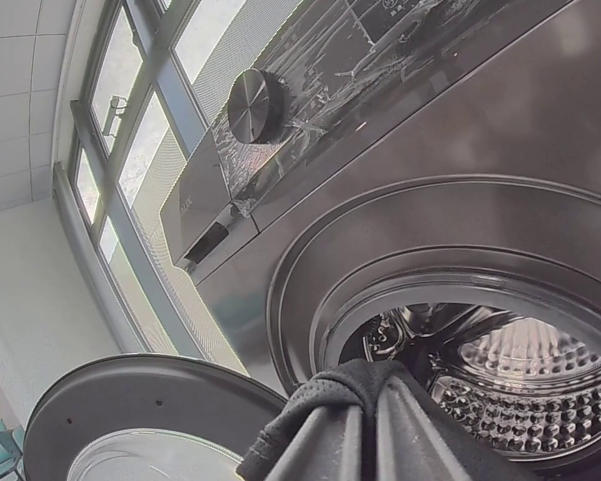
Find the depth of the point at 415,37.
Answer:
It's about 15.0 centimetres away.
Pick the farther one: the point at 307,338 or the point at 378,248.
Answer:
The point at 307,338 is further.
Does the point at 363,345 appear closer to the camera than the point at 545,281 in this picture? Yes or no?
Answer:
no
